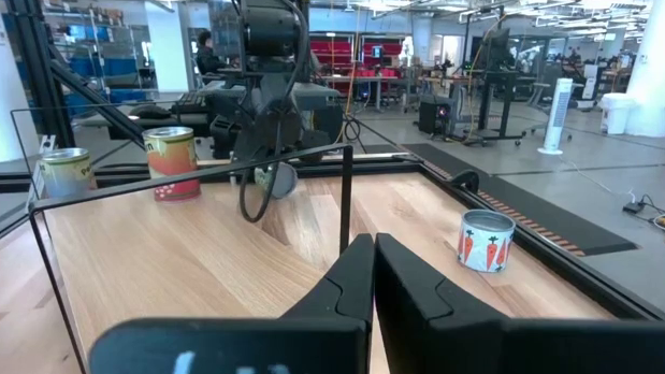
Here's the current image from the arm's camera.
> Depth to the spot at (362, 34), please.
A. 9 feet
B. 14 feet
B
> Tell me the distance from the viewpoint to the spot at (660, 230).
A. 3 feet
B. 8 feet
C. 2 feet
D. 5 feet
B
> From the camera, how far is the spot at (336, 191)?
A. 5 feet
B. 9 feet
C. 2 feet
C
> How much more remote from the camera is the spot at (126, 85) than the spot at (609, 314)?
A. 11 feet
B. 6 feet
A
